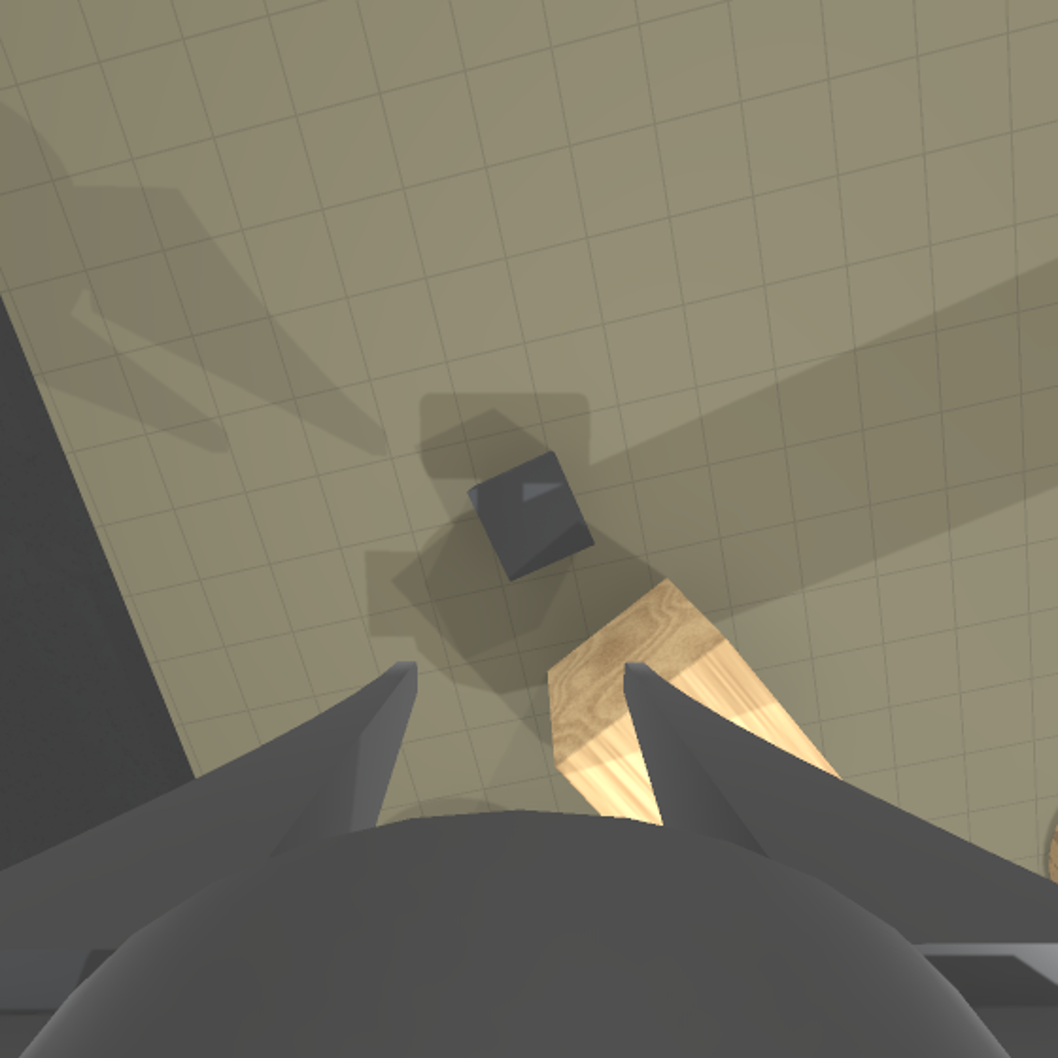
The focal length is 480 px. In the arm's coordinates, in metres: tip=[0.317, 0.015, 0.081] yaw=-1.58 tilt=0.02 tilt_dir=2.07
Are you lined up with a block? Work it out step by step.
Block: pixel (531, 516)
Where the gripper would land: (524, 582)
Offset right in the image ≈ 0.003 m
Offset up in the image ≈ 0.029 m
Image right, in the arm's axes = (cos(yaw), sin(yaw)) = (cos(-1.58), sin(-1.58)) = (-0.009, -1.000)
Image up, in the arm's axes = (-sin(yaw), cos(yaw)) = (1.000, -0.009)
Move = offset right × image right + offset up × image up = 0.003 × (-0.009, -1.000) + 0.029 × (1.000, -0.009) = (0.029, -0.003) m
Goal = tip + move = (0.317, 0.015) + (0.029, -0.003) = (0.346, 0.012) m
Distance to move = √(0.029² + (-0.003)²) = 0.029 m
Lined up (within 0.02 m)? 0.029 ≥ 0.02, so no
